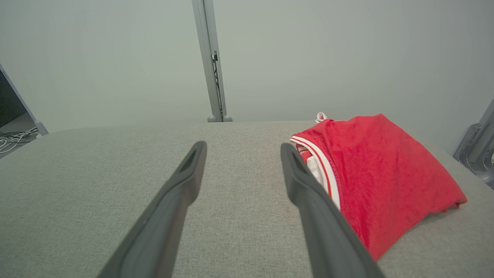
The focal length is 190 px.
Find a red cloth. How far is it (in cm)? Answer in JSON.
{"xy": [396, 186], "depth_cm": 23.6}
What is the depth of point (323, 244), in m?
0.062
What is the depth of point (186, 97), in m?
0.798
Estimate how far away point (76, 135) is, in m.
0.516
